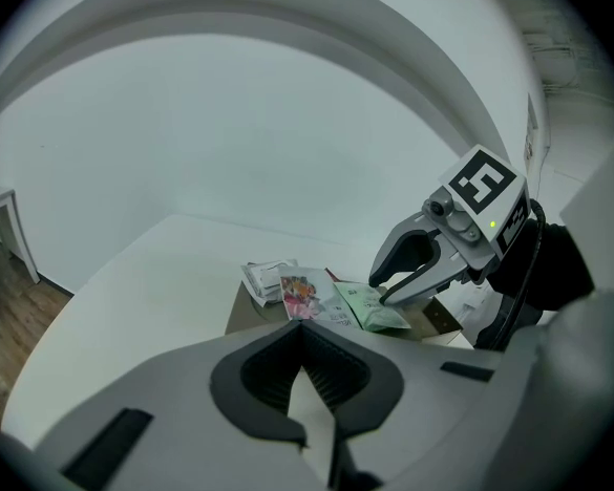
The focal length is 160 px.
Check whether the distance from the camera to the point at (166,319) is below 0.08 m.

no

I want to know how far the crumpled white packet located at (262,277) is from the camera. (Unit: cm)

about 17.0 cm

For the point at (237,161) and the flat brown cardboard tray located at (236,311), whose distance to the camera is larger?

the point at (237,161)

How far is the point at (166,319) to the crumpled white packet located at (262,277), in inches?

about 5.7 in

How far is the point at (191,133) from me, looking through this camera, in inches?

about 12.4 in

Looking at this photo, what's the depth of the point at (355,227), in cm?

about 56.6 cm

